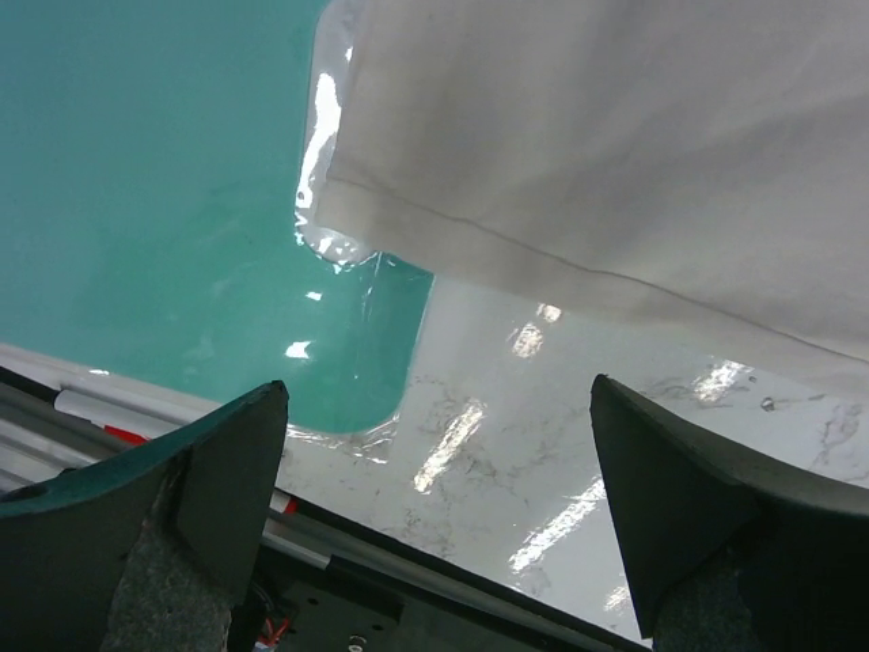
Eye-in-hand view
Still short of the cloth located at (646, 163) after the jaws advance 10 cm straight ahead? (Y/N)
N
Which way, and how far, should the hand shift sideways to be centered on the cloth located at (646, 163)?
Roughly 6.3 cm right.
